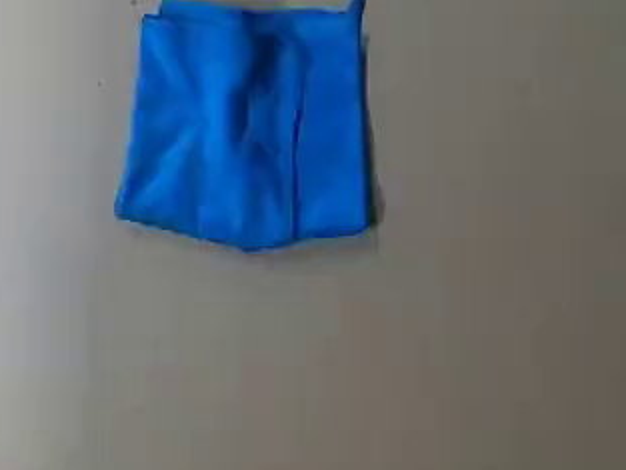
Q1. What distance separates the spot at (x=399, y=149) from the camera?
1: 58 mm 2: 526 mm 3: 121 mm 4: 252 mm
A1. 2

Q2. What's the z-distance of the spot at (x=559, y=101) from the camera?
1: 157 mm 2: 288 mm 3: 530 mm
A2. 3

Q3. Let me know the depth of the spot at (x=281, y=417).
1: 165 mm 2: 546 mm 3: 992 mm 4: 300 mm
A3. 2

